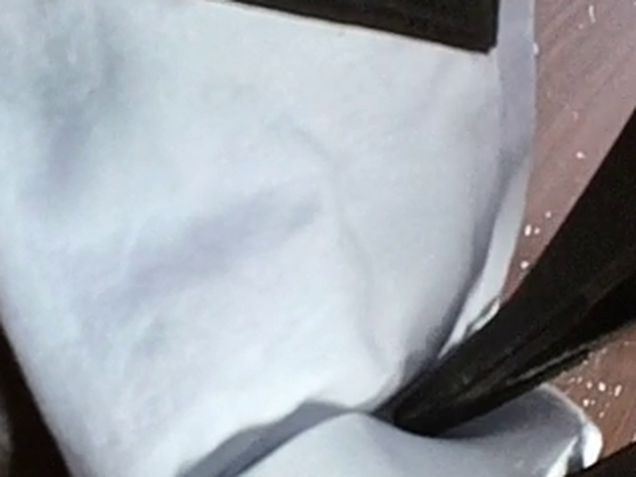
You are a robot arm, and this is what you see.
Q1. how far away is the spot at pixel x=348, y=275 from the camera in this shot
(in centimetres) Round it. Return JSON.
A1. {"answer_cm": 10}

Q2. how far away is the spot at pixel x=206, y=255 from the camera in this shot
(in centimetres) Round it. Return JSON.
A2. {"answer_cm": 9}

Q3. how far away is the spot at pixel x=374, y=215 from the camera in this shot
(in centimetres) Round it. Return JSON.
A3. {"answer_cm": 11}

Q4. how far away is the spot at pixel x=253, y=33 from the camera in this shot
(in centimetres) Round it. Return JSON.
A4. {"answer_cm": 9}

